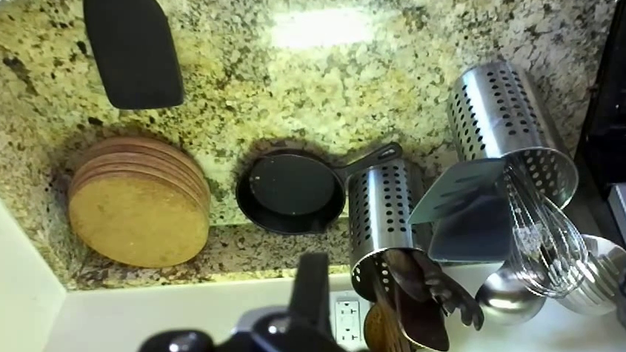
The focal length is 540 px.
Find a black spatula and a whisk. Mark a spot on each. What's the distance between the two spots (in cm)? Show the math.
Black spatula: pixel (127, 22), depth ~ 61.9 cm
Whisk: pixel (548, 246), depth ~ 62.7 cm
Difference in the image plane ~ 54.6 cm
Depth difference = 62.7 - 61.9 = 0.8 cm
Distance = sqrt(difference in the image plane**2 + depth difference**2) = sqrt(54.6**2 + 0.8**2) = 54.6 cm
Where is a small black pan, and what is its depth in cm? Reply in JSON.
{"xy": [292, 187], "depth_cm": 80.4}
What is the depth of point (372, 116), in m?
0.738
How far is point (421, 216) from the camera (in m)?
0.529
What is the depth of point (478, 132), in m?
0.619
